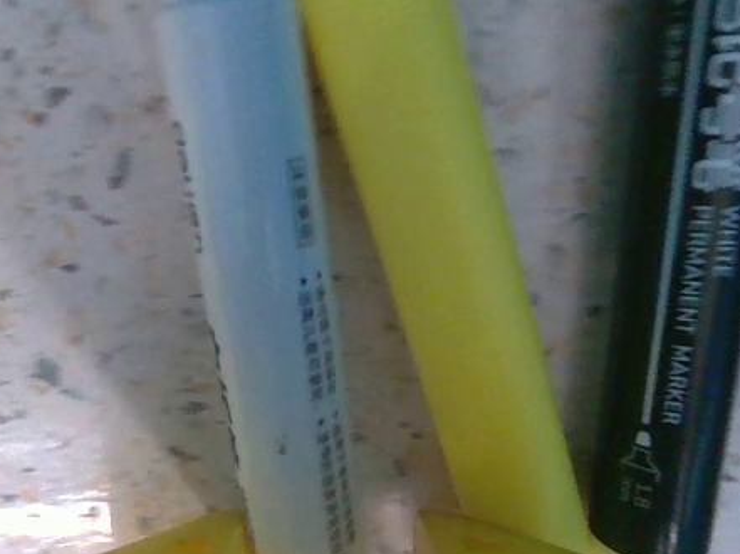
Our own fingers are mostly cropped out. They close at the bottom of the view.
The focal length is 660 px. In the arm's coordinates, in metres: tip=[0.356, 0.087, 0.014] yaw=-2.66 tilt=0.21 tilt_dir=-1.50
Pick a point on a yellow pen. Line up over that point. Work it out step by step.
Yellow pen: at (432, 227)
Spot straight below the gripper: (334, 544)
Offset right in the image ≈ 0.010 m
Offset up in the image ≈ 0.047 m
Image right, in the arm's axes = (cos(yaw), sin(yaw)) = (cos(-2.66), sin(-2.66)) = (-0.886, -0.463)
Image up, in the arm's axes = (-sin(yaw), cos(yaw)) = (0.463, -0.886)
Move = offset right * image right + offset up * image up = 0.010 * (-0.886, -0.463) + 0.047 * (0.463, -0.886) = (0.013, -0.046) m
Goal = tip + move = (0.356, 0.087) + (0.013, -0.046) = (0.369, 0.041) m
Length of the move = sqrt(0.013^2 + (-0.046)^2) = 0.048 m
Already lined up (within 0.02 m)? 0.048 >= 0.02, so no
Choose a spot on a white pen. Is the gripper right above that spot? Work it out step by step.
White pen: at (264, 277)
Spot straight below the gripper: (334, 544)
Offset right in the image ≈ -0.009 m
Offset up in the image ≈ 0.043 m
Image right, in the arm's axes = (cos(yaw), sin(yaw)) = (cos(-2.66), sin(-2.66)) = (-0.886, -0.463)
Image up, in the arm's axes = (-sin(yaw), cos(yaw)) = (0.463, -0.886)
Move = offset right * image right + offset up * image up = -0.009 * (-0.886, -0.463) + 0.043 * (0.463, -0.886) = (0.028, -0.034) m
Goal = tip + move = (0.356, 0.087) + (0.028, -0.034) = (0.384, 0.053) m
Length of the move = sqrt(0.028^2 + (-0.034)^2) = 0.044 m
Lined up (within 0.02 m)? 0.044 >= 0.02, so no
